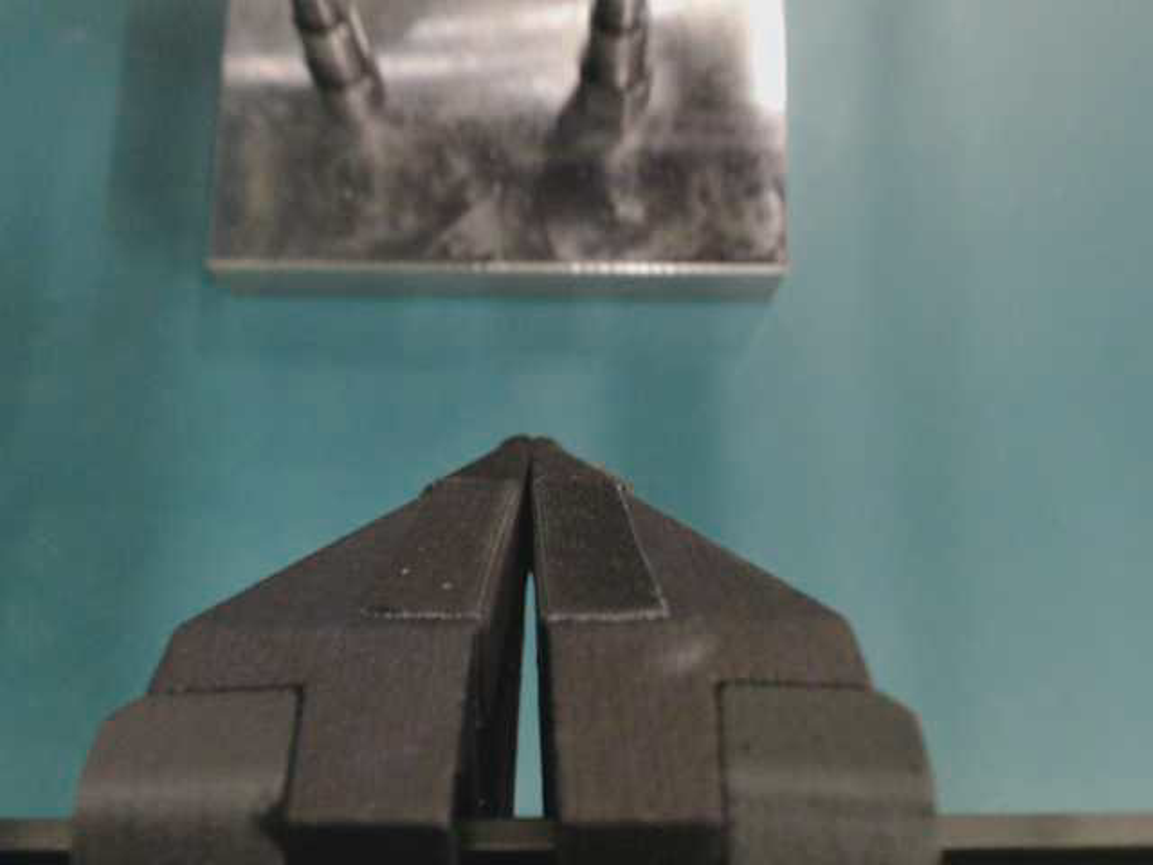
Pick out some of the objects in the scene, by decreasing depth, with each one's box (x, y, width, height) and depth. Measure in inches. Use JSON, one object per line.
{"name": "silver metal plate", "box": [209, 0, 578, 290], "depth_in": 11.9}
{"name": "metal rod", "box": [294, 0, 88, 97], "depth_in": 11.1}
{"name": "metal rod", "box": [582, 0, 67, 94], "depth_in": 10.8}

